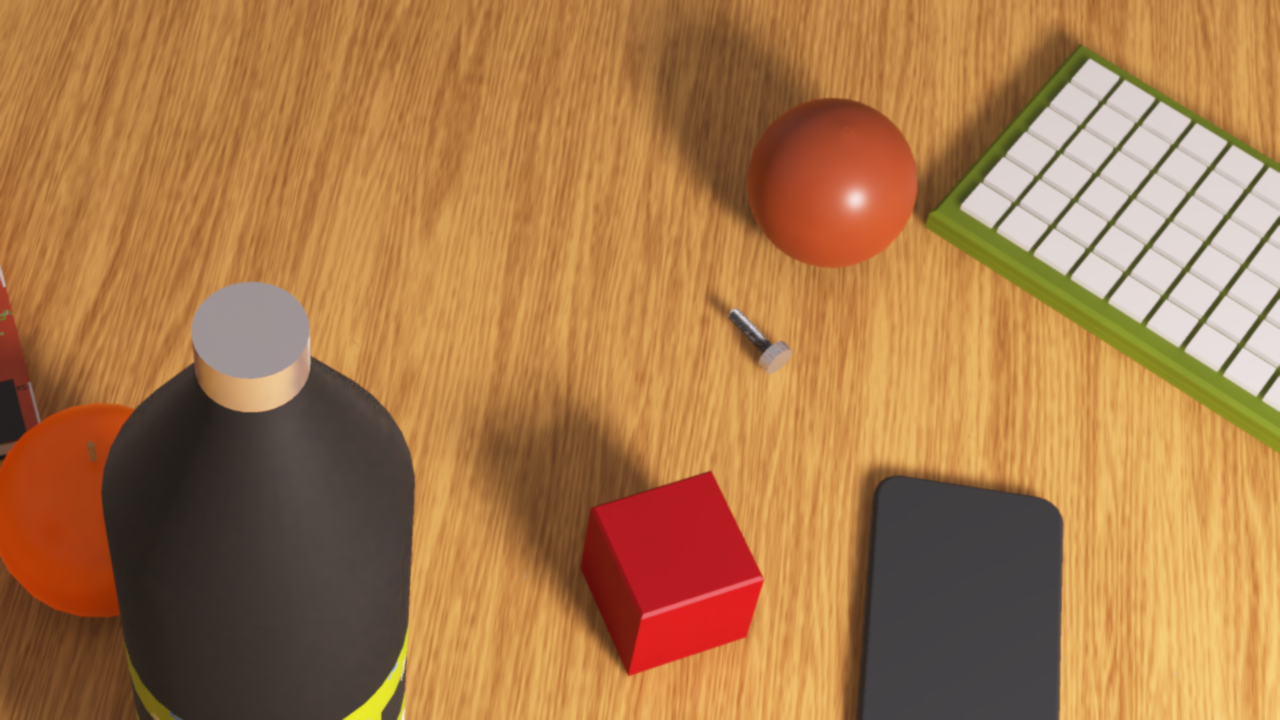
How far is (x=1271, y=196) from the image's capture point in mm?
1055

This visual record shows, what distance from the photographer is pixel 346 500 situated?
64.8 centimetres

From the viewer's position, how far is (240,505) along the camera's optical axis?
0.633 m

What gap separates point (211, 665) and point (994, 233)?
471 mm

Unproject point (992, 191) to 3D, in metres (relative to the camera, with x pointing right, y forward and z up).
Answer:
(0.154, 1.040, 0.074)

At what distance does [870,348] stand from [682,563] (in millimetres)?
169

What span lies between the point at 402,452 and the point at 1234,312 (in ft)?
1.538

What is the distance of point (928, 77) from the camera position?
1095 mm

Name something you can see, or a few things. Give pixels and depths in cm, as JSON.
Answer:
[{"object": "ball", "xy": [832, 182], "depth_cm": 97.3}, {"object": "cube", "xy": [670, 572], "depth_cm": 88.1}]

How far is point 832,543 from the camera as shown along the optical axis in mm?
953

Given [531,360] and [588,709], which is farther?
[531,360]

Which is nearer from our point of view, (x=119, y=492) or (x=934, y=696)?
(x=119, y=492)

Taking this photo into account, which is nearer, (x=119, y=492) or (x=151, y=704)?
(x=119, y=492)

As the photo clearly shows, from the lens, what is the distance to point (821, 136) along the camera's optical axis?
3.207 ft

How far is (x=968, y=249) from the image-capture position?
1036 mm

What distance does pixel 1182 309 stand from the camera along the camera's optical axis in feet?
3.342

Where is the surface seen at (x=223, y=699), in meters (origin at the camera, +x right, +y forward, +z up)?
(-0.121, 0.693, -0.099)

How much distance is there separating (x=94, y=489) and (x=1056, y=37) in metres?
0.512
